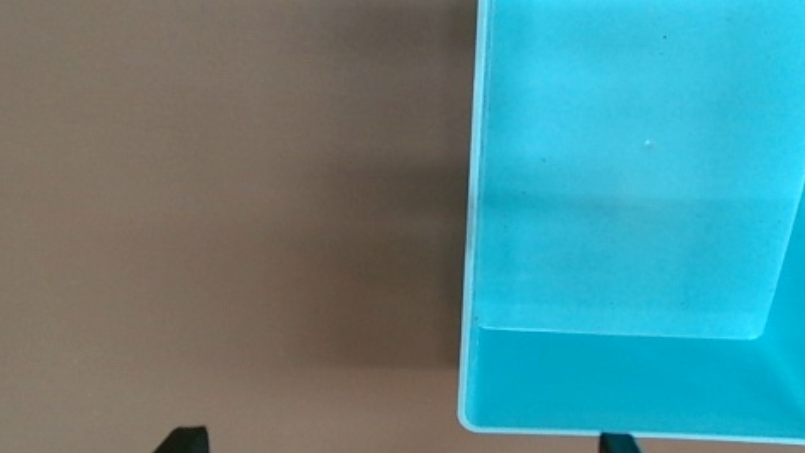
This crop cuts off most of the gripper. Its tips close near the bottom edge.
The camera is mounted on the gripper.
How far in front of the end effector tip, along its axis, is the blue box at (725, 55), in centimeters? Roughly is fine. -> 27 centimetres
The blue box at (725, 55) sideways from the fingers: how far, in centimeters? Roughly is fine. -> 18 centimetres to the right
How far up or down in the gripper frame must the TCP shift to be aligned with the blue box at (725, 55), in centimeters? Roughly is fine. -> 13 centimetres up
